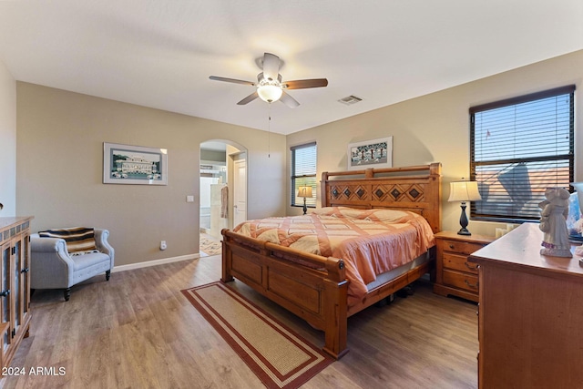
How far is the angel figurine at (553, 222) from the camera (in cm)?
109.6
